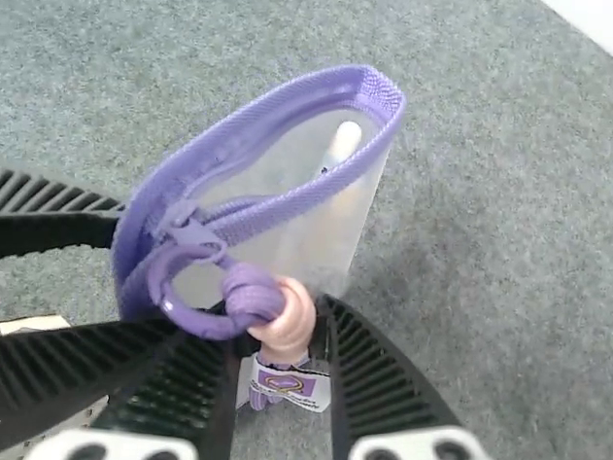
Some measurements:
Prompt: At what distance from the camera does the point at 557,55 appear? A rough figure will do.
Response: ~405 mm

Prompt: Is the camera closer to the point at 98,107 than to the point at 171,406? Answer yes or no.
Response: no

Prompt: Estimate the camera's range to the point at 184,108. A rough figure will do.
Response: ~376 mm

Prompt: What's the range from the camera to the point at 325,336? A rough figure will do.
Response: ~118 mm

